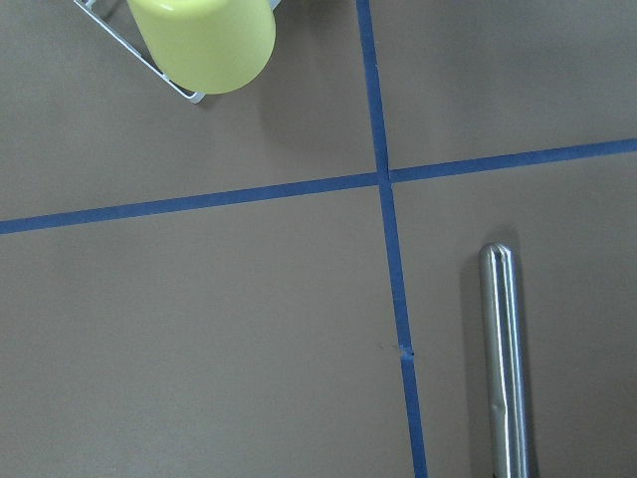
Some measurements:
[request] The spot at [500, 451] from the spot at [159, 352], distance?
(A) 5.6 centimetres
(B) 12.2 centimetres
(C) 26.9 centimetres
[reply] (C)
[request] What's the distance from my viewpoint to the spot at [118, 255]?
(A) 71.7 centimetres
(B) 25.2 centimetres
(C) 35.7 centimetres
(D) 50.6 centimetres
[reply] (C)
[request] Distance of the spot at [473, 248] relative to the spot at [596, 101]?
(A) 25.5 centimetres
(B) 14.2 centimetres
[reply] (B)
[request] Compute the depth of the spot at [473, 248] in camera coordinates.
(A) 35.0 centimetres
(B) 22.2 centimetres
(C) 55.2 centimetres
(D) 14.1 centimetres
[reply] (A)
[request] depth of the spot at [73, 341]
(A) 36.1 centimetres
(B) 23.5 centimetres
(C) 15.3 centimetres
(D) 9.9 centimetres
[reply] (A)
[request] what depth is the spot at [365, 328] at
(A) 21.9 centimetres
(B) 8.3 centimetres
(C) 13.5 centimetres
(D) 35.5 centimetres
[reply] (D)
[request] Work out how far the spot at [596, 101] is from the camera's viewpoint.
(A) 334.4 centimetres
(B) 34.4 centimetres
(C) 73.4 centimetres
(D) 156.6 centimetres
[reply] (B)
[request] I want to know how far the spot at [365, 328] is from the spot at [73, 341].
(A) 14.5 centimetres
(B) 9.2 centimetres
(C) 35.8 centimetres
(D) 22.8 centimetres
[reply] (D)
